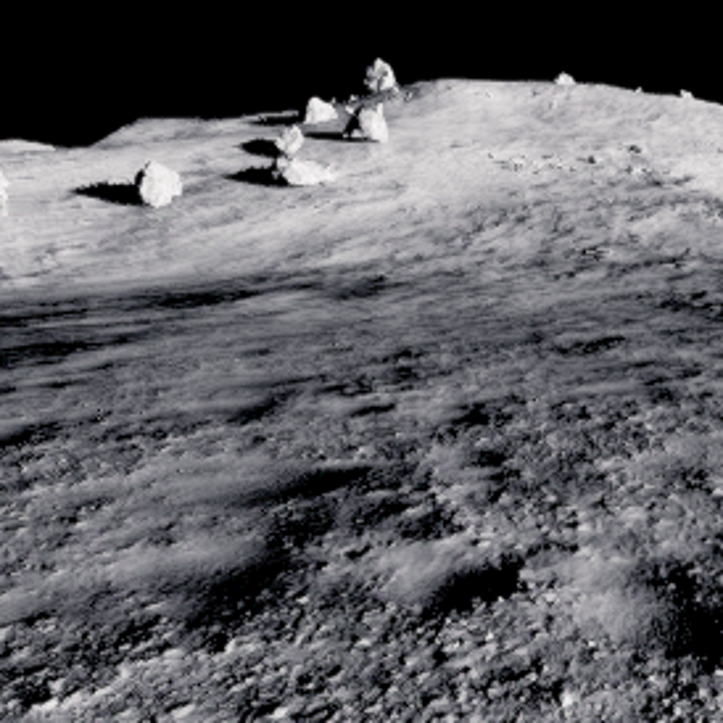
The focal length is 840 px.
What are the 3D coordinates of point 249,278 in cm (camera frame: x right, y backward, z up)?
(-375, -2804, 273)

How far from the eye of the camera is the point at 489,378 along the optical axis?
32.0 ft

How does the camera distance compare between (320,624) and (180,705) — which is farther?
(320,624)

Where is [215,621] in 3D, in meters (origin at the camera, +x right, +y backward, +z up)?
(-0.68, -3.84, -1.20)

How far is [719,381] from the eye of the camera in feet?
30.4

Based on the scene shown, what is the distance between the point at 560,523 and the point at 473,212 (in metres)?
35.5

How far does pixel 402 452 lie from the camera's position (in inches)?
262

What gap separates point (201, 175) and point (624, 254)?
2727 centimetres

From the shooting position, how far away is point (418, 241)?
34282 mm

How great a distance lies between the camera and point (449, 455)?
258 inches

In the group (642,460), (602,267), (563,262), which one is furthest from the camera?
(563,262)

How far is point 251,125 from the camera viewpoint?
75703mm

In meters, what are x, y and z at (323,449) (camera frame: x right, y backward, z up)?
(-0.32, -6.79, -0.72)

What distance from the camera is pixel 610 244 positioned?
31.6 metres

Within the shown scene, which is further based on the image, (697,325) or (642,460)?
(697,325)

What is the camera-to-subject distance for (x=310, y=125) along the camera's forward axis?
231ft

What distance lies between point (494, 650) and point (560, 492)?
88.0 inches

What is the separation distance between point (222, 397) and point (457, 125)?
59.9 m

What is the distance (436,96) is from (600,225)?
4462 centimetres

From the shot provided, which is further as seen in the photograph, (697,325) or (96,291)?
(96,291)

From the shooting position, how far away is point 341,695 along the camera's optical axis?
323 centimetres

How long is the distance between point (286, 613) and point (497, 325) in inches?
437

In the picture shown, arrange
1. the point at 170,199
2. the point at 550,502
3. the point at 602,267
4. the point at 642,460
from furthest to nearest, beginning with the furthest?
1. the point at 170,199
2. the point at 602,267
3. the point at 642,460
4. the point at 550,502
